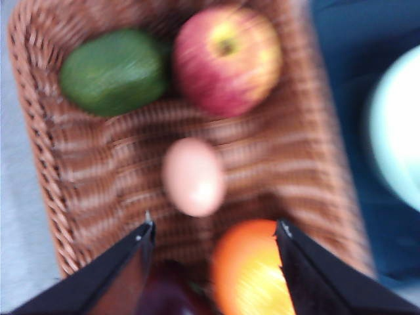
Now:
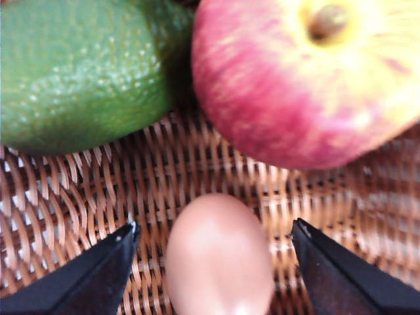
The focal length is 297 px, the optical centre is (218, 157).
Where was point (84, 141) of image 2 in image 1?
[122, 106]
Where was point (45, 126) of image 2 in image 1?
[106, 94]
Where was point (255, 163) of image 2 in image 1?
[211, 125]
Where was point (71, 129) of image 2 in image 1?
[118, 97]
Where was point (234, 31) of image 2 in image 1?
[186, 47]
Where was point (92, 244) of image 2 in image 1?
[119, 177]
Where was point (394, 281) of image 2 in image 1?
on the gripper
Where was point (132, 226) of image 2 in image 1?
on the gripper
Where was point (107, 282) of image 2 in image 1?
on the gripper
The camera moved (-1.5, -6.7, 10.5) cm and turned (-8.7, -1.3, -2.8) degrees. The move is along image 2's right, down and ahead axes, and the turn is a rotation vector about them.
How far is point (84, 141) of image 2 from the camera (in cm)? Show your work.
Same point in image 1: (122, 106)
Lens distortion: small
Without the rotation = (122, 106) rotated by (8.7, 1.3, 2.8) degrees = (130, 54)
Parallax in y = 54 - 141 = -87 px
Pixels from centre = 54 - 157 = -103 px
Depth = (focal length * move down - pixels from centre * move ahead) / parallax = (297 * (-6.7) - (-103) * 10.5) / (-87) = (-1989.9 - (-1081.5)) / (-87) = -908.4 / (-87) = 10.4 cm
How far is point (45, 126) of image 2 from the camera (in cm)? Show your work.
Same point in image 1: (106, 94)
Lens distortion: small
Without the rotation = (106, 94) rotated by (8.7, 1.3, 2.8) degrees = (113, 40)
Parallax in y = 40 - 126 = -86 px
Pixels from centre = 40 - 157 = -117 px
Depth = (focal length * move down - pixels from centre * move ahead) / parallax = (297 * (-6.7) - (-117) * 10.5) / (-86) = (-1989.9 - (-1228.5)) / (-86) = -761.4 / (-86) = 8.9 cm
